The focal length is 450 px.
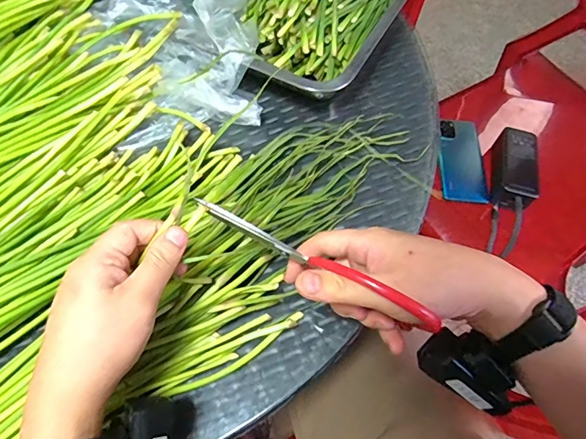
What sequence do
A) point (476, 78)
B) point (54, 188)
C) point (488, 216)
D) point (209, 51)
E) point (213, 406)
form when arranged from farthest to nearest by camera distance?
1. point (476, 78)
2. point (488, 216)
3. point (209, 51)
4. point (54, 188)
5. point (213, 406)

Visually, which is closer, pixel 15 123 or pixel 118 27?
pixel 15 123

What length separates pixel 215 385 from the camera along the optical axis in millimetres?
366

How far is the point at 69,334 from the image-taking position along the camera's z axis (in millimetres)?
263

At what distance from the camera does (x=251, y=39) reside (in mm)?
465

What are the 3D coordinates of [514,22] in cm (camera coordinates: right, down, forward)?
(72.4, -64.2, 145.5)

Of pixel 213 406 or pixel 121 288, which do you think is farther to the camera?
pixel 213 406

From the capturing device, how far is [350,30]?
482 millimetres

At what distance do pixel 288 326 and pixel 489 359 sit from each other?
15.3 cm

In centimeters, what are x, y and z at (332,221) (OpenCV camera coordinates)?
(3.7, 0.2, 41.8)

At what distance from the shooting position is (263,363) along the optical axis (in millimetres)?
373

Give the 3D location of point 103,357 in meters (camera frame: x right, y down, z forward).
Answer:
(-0.111, 0.081, 0.261)

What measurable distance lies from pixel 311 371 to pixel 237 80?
11.74 inches

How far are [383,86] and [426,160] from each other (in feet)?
0.34

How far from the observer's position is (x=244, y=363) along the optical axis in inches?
14.56

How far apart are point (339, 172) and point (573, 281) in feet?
2.99

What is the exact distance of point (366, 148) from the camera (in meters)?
0.46

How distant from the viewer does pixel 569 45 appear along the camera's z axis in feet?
4.36

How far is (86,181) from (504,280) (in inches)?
14.80

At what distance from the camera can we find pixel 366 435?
0.45m

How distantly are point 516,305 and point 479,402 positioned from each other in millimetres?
82

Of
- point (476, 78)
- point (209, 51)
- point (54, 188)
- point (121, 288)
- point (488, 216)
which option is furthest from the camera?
point (476, 78)
